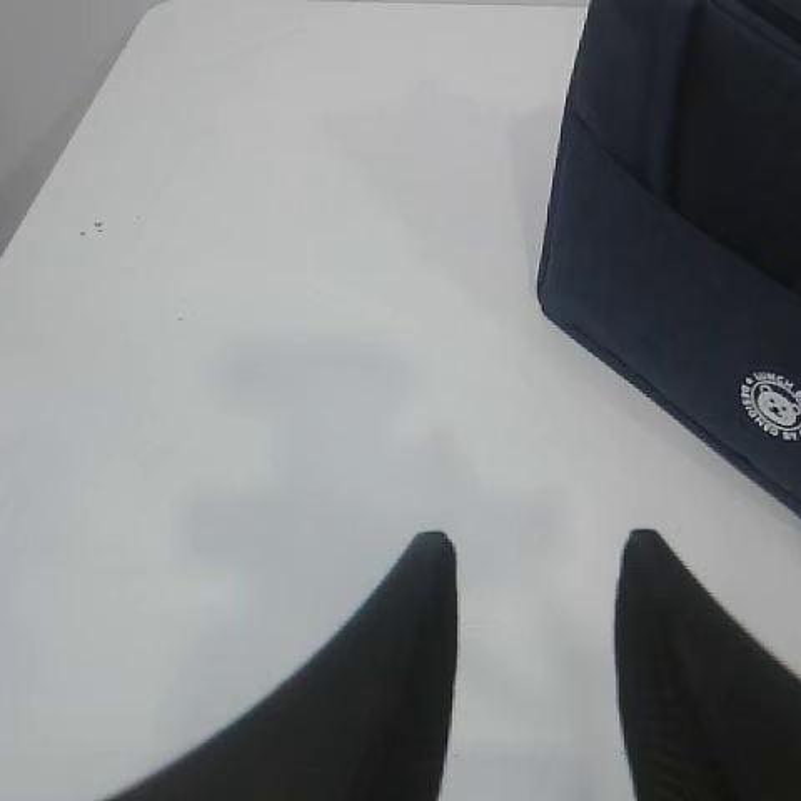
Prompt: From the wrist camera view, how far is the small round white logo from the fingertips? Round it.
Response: roughly 23 centimeters

